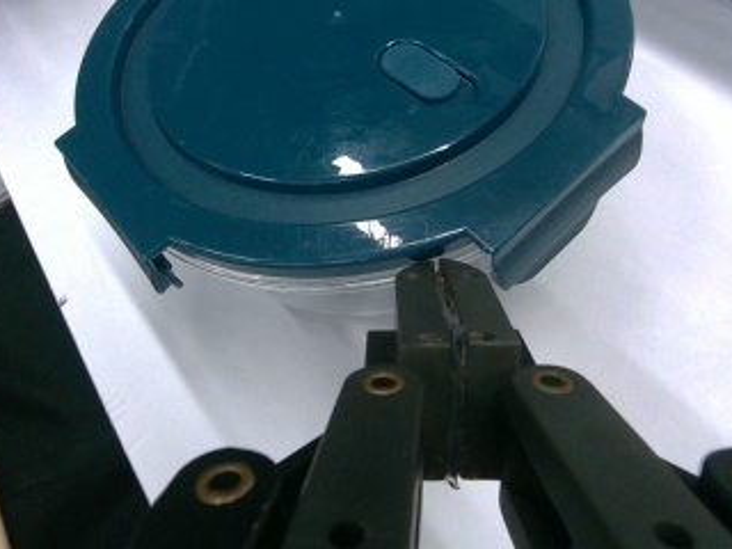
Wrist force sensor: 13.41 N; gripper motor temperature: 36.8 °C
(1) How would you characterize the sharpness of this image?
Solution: Slightly soft and grainy
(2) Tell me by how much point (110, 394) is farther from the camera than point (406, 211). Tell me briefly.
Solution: The front-to-back separation from point (406, 211) back to point (110, 394) is 7.5 centimeters.
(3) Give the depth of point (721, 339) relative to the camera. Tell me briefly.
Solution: In this image, the depth of point (721, 339) is roughly 14.7 centimeters.
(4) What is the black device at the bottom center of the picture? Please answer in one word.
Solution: Gripper
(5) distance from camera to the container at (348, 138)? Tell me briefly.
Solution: In camera coordinates, the container at (348, 138) has a depth of 11.2 centimeters.
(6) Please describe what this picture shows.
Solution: A black robotic gripper with closed fingers is positioned at the edge of a round, clear container with a dark teal lid, which rests on a white surface.
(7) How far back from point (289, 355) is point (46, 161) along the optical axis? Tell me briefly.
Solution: The range offset of point (46, 161) beyond point (289, 355) is 5.7 centimeters.
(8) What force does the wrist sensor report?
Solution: 13.41 N
